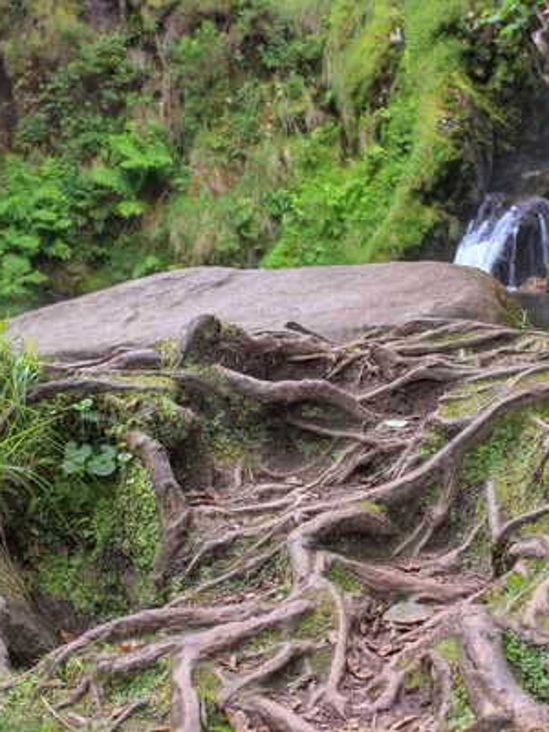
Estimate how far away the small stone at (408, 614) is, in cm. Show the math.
Opposite edges: (383, 615), (432, 610)
Real size: about 17.1 cm
Size in pixels = sqrt((432 - 383)^2 + (615 - 610)^2) = 49 px
Focal length: about 980 px
Depth = focal length * real size / size in pixels = 980 * 17.1 / 49 = 342.0 cm
